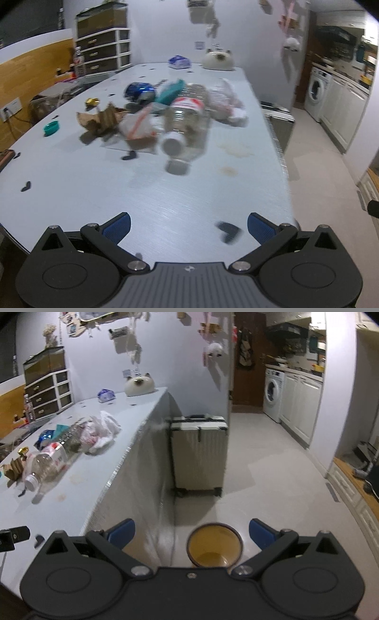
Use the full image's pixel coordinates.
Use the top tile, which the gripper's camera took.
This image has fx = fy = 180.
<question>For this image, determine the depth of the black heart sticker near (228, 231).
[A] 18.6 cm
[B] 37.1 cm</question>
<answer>[A] 18.6 cm</answer>
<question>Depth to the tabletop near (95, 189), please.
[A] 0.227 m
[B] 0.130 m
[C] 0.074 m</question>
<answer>[A] 0.227 m</answer>
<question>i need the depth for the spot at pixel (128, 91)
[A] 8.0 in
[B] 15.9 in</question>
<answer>[B] 15.9 in</answer>
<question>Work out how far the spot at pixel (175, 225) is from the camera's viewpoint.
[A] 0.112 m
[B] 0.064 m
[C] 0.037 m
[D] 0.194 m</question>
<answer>[D] 0.194 m</answer>
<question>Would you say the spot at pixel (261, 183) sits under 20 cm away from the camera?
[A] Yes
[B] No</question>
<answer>[B] No</answer>
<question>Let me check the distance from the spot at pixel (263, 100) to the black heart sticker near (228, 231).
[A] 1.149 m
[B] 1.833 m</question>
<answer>[A] 1.149 m</answer>
